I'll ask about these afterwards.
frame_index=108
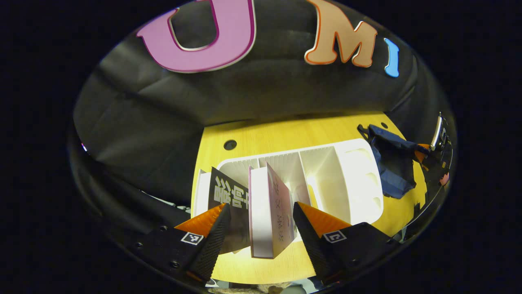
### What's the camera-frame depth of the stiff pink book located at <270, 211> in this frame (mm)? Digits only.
150

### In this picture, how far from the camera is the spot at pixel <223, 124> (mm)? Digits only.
567

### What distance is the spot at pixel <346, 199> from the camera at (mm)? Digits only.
205

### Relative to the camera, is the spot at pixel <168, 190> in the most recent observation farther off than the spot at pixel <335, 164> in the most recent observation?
yes

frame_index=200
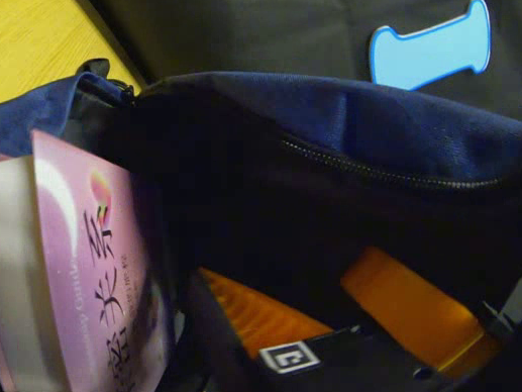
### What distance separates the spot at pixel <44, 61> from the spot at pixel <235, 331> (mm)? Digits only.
284

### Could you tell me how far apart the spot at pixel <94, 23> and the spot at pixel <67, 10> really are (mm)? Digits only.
57

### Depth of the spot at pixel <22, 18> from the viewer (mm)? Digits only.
184

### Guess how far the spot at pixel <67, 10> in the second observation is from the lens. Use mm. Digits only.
257

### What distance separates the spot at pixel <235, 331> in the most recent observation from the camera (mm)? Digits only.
97

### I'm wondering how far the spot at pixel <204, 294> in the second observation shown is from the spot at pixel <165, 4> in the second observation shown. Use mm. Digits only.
361

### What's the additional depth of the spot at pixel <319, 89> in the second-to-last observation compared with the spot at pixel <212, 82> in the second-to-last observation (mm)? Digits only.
73

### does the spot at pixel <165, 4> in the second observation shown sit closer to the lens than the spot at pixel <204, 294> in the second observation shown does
no

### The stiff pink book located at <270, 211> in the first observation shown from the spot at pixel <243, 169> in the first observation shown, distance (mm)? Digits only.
142

